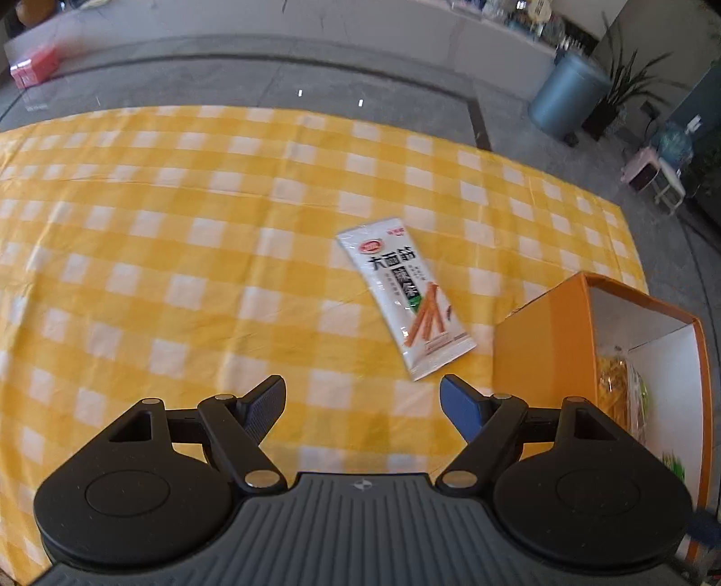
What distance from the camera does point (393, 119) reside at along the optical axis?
0.969 metres

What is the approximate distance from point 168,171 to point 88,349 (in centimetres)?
18.4

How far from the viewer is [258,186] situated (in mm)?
287

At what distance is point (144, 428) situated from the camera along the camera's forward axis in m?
0.077

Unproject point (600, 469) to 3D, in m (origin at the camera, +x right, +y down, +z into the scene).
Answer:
(0.052, 0.036, 0.054)

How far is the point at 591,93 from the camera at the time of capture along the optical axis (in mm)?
924

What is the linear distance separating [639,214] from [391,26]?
1.384 metres

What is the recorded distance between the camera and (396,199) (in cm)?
31.2

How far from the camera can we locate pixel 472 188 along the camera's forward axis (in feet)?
1.121

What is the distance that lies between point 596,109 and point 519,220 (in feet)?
5.241

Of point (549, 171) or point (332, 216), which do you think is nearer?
point (332, 216)

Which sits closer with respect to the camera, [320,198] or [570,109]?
[320,198]

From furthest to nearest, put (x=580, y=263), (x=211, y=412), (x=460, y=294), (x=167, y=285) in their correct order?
(x=580, y=263) → (x=460, y=294) → (x=167, y=285) → (x=211, y=412)

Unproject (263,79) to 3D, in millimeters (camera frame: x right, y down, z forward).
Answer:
(-350, -772, 948)

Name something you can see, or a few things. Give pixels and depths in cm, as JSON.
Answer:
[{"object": "white spicy-strip packet", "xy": [405, 298], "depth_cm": 26.2}, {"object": "blue-grey bin", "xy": [566, 101], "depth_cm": 101.9}]

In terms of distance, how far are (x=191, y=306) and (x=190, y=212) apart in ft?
0.293

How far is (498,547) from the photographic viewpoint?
4.4cm

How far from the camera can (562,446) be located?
64 millimetres
